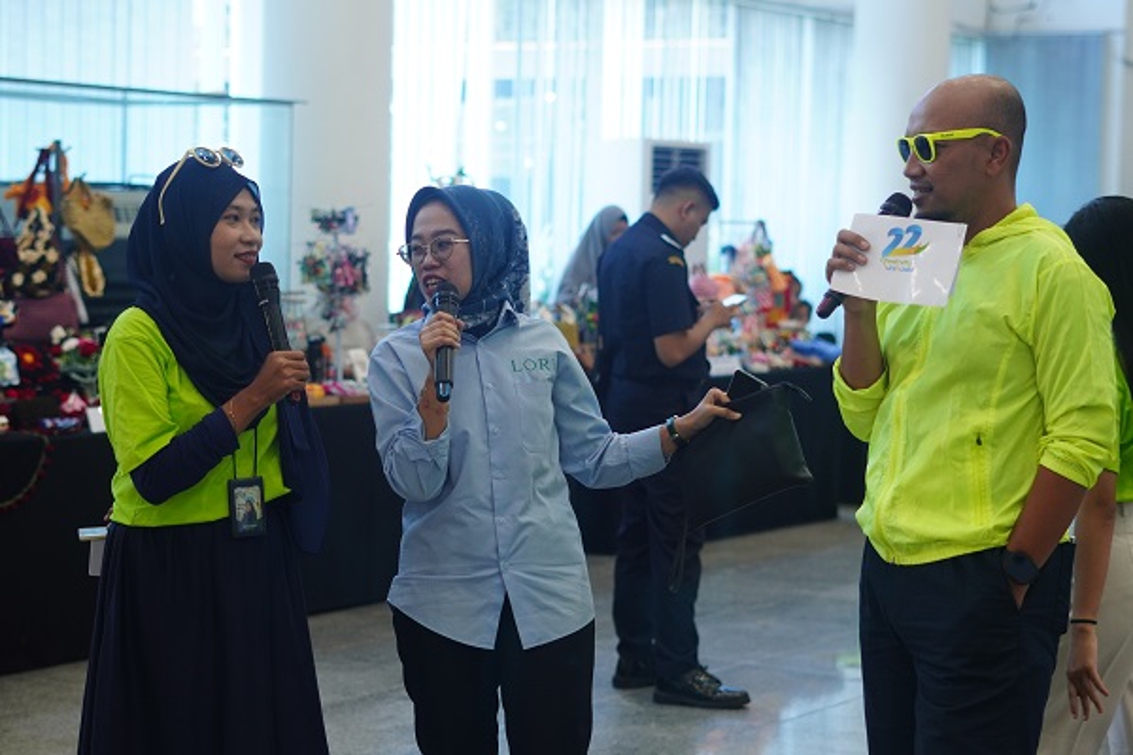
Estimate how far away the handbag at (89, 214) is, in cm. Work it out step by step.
Edge pixels: (89, 185), (89, 248)
Actual size: about 22.8 cm
Size in pixels = 248 - 185 = 63 px
Focal length: about 2360 px
Depth = focal length * actual size / size in pixels = 2360 * 22.8 / 63 = 854.1 cm
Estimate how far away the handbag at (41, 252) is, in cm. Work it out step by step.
Edge pixels: (33, 208), (40, 298)
Actual size: about 31.6 cm
Size in pixels = sqrt((40 - 33)^2 + (298 - 208)^2) = 90 px
Depth = focal length * actual size / size in pixels = 2360 * 31.6 / 90 = 828.6 cm
